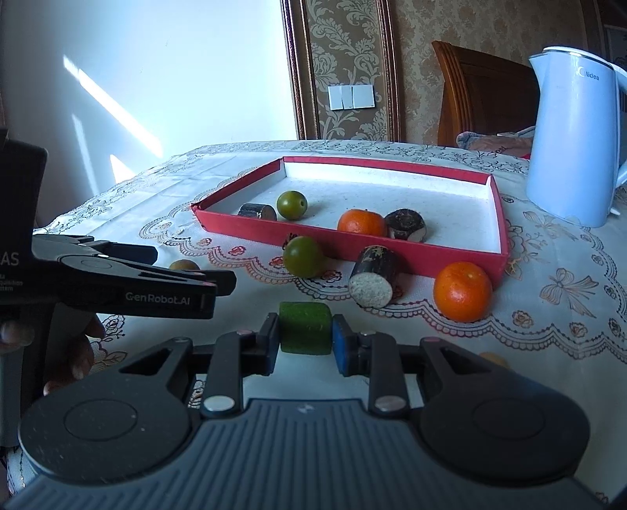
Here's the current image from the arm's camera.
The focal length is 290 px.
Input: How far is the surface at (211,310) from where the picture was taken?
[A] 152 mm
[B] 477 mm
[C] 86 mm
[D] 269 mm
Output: [A]
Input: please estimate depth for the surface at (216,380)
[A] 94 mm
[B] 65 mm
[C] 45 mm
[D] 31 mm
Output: [B]
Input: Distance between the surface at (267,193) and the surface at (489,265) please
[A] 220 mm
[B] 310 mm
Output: [B]
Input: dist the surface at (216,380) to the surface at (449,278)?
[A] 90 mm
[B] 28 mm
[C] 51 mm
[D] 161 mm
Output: [D]
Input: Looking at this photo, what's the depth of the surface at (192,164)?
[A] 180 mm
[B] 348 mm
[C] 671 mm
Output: [C]
